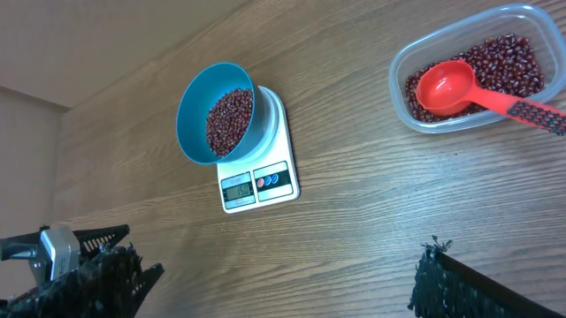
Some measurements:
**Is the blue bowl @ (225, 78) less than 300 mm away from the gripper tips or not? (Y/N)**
N

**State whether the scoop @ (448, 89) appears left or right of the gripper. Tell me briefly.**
Confirmed: right.

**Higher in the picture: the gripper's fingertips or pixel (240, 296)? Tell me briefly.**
In the picture, the gripper's fingertips appear higher than pixel (240, 296).

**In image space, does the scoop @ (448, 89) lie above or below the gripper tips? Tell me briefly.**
The scoop @ (448, 89) appears above the gripper tips in the picture.

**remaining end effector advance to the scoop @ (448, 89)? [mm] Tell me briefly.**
285 mm more.

